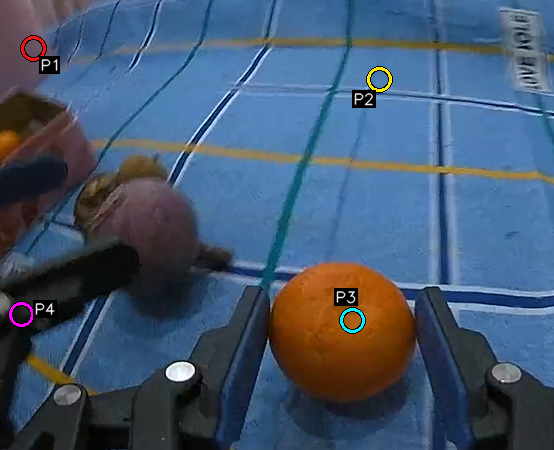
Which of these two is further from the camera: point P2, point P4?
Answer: Point P2.
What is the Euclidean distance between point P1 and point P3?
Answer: Around 54 cm.
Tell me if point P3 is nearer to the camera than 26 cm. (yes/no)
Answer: Yes.
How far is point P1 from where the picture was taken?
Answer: Around 42 cm.
